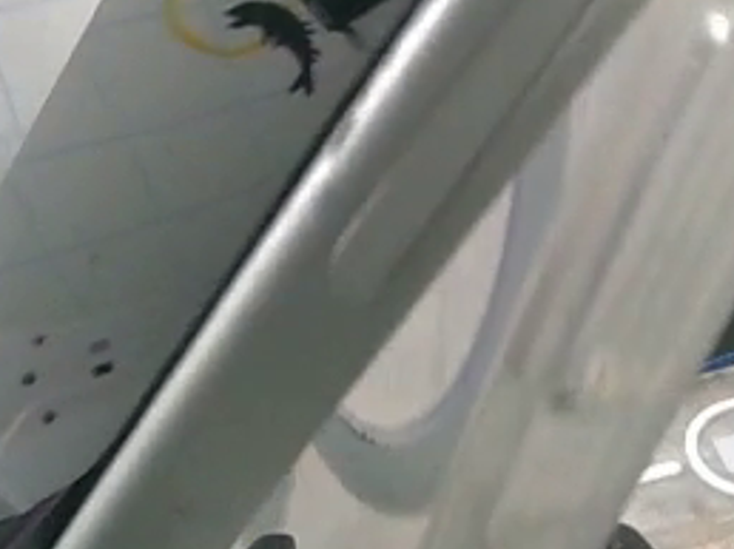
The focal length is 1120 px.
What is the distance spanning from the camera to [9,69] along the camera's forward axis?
71.7 cm

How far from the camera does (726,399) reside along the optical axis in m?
0.48

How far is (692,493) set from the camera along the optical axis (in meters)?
0.44

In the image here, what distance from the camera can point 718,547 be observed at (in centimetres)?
42.1

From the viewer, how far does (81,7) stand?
2.299 feet
